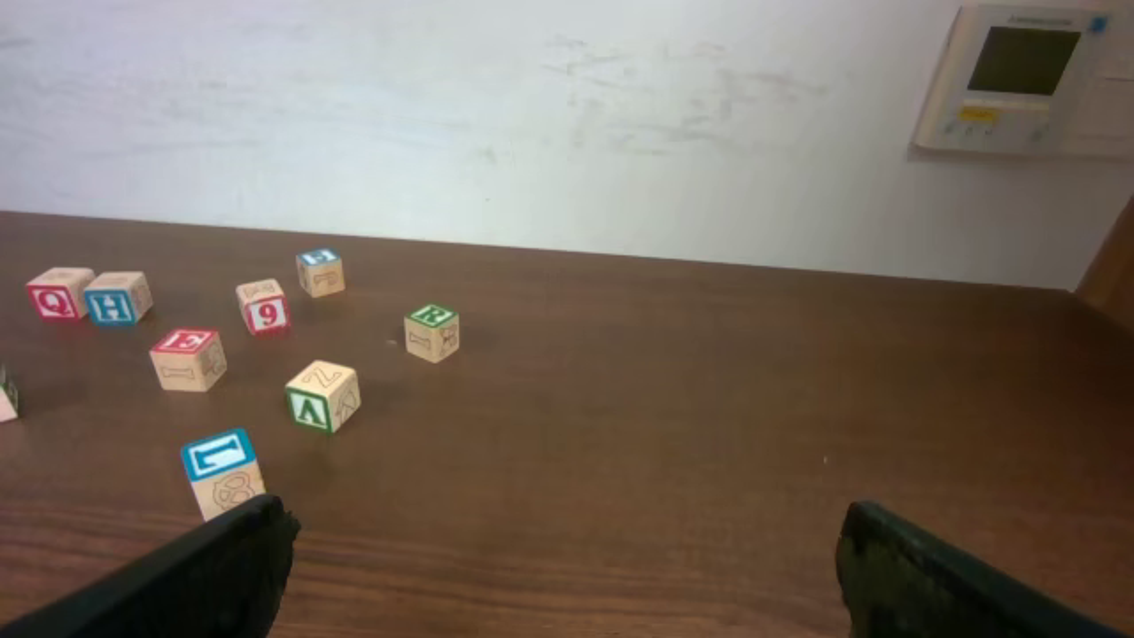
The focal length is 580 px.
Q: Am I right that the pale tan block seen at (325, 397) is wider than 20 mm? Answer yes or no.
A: yes
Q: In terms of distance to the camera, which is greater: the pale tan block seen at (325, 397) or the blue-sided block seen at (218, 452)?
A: pale tan block
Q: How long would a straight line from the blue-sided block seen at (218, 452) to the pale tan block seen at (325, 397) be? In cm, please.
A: 6.4
